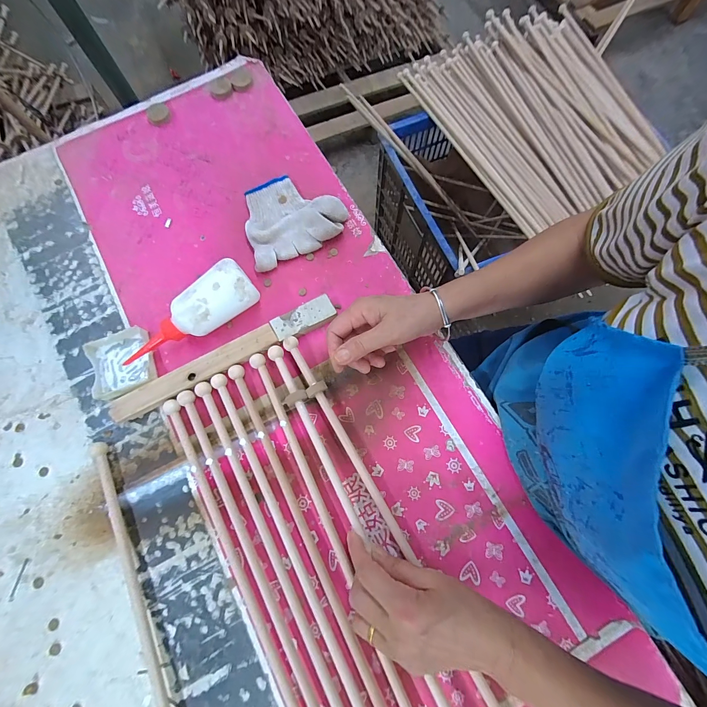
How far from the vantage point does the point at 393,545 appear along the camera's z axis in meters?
0.345

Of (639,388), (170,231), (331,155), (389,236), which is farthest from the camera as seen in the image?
(331,155)

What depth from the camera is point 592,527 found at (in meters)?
0.221

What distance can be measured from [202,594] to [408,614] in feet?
0.749

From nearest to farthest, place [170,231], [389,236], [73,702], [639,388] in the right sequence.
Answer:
[639,388] < [73,702] < [170,231] < [389,236]

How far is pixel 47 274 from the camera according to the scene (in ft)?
1.428

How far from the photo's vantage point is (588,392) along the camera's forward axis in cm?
22.5

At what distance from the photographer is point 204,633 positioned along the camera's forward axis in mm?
328

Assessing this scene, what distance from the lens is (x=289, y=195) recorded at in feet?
1.475

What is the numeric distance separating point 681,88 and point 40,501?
2302 millimetres

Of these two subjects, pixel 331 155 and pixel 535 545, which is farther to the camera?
pixel 331 155

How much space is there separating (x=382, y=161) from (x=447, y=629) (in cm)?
98.1

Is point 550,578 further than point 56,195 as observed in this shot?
No

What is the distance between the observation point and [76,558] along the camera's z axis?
0.348m

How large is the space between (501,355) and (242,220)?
0.412 meters

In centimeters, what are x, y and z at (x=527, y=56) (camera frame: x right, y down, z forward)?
(44.1, -75.4, 79.4)

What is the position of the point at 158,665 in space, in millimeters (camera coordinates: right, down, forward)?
(-201, 321, 322)

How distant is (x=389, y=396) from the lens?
38.7cm

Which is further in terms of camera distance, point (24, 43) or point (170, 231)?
point (24, 43)

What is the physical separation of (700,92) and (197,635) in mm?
2277

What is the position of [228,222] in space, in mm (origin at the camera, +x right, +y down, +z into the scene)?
(-182, -190, 454)

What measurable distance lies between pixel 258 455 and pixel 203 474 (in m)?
0.066

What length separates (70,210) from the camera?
1.518 feet
